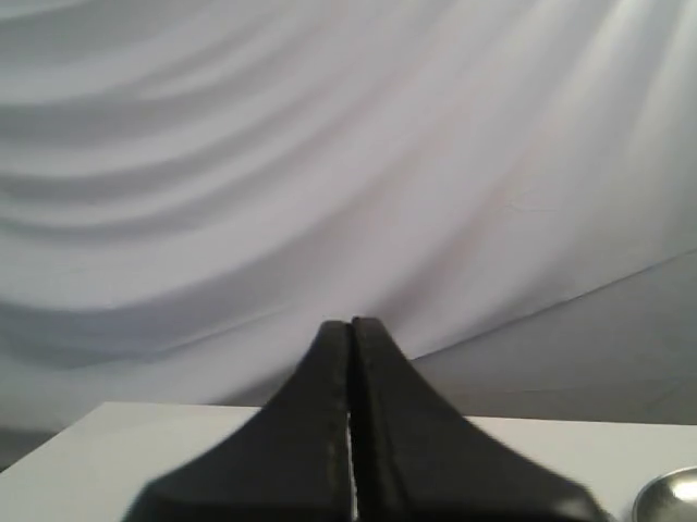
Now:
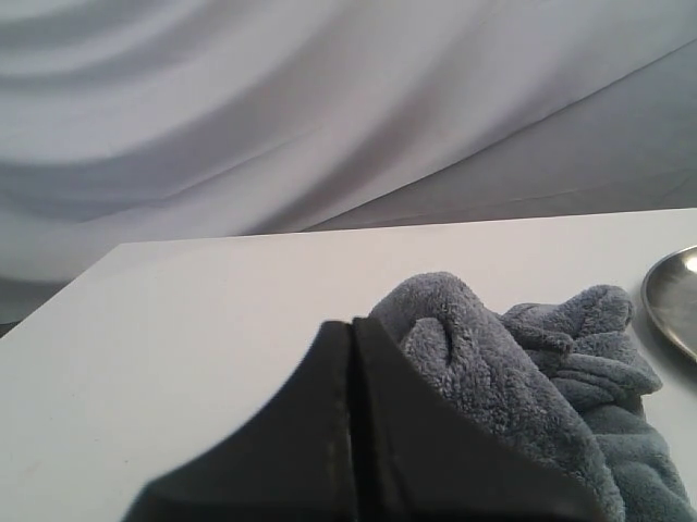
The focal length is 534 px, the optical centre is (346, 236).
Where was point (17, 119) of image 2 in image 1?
[31, 263]
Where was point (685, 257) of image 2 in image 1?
[673, 481]
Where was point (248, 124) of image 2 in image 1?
[252, 289]
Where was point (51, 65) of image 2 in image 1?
[76, 219]
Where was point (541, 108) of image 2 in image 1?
[531, 303]
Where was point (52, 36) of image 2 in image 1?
[84, 194]
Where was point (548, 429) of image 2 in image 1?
out of view
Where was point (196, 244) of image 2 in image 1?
[183, 411]
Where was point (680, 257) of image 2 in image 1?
[669, 480]
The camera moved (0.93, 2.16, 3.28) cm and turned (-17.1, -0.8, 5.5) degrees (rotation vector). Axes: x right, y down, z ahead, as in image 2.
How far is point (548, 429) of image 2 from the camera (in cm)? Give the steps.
Same point in image 1: out of view, so can't triangulate
Estimated depth ≈ 25.0 cm
